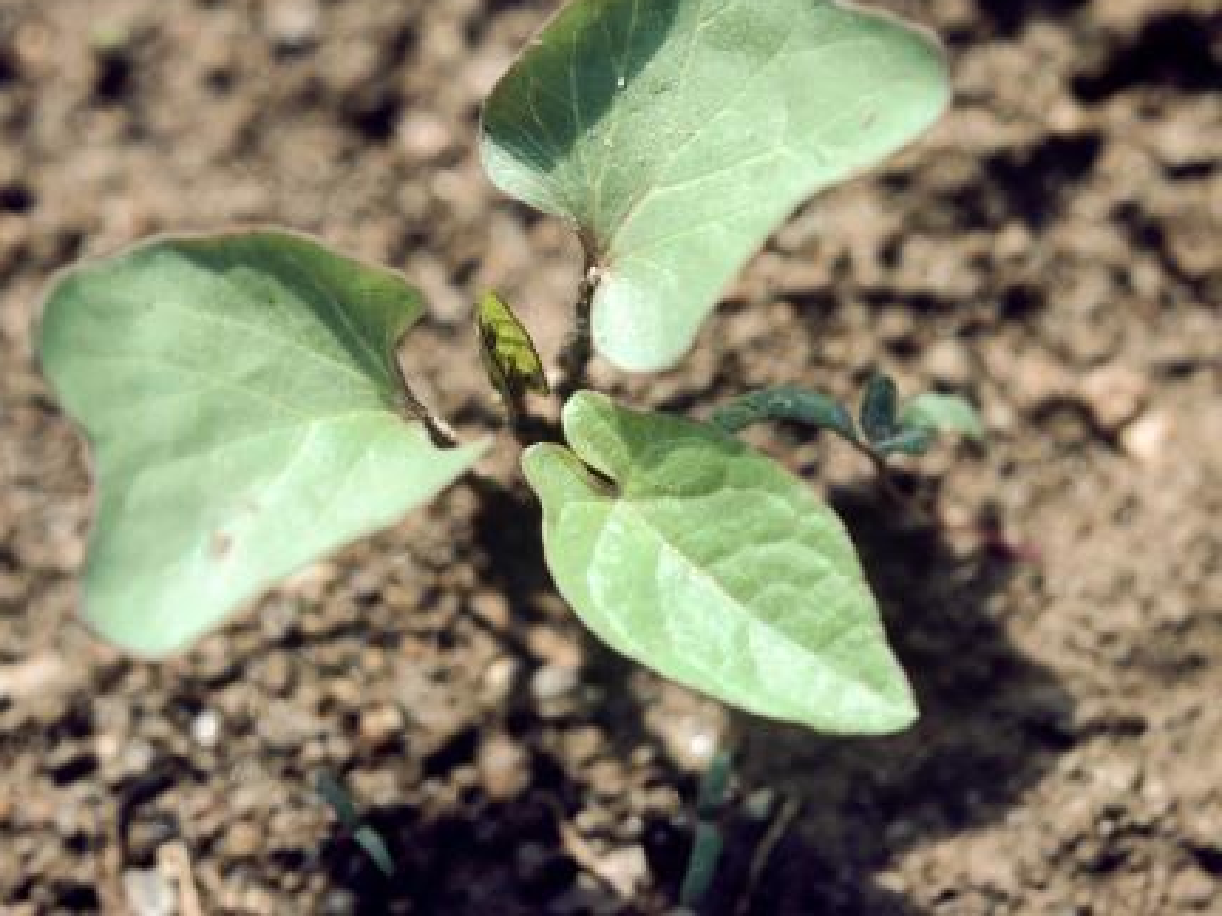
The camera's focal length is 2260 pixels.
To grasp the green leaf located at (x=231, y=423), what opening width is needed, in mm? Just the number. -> 25
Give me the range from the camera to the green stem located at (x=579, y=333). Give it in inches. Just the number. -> 5.8
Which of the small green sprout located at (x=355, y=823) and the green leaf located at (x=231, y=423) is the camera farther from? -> small green sprout
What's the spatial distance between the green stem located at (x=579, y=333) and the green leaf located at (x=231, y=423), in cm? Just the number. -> 2.7
